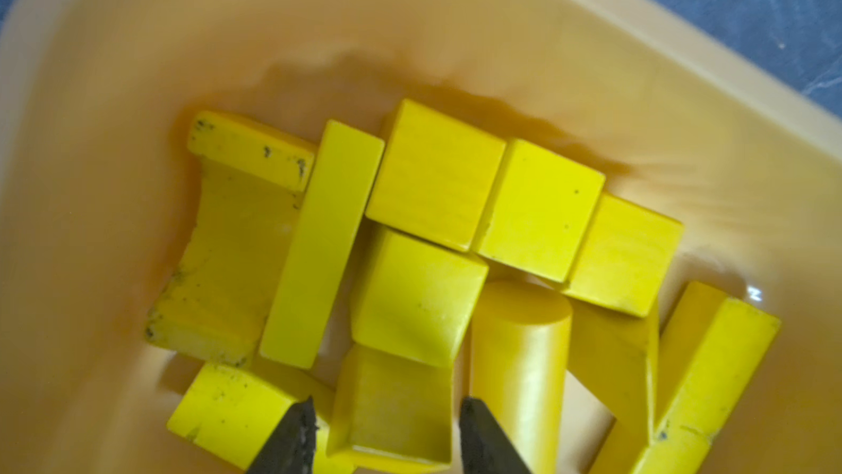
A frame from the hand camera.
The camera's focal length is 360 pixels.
After the cylinder located at (x=519, y=358) and the yellow block located at (x=390, y=414) trade places, the cylinder located at (x=519, y=358) ends up on which side of where it started in the image, right or left?
A. right
B. left
B.
From the camera's view, would pushing the yellow block located at (x=390, y=414) on its right side make it slide toward the cylinder located at (x=519, y=358)?
A. yes
B. no
B.
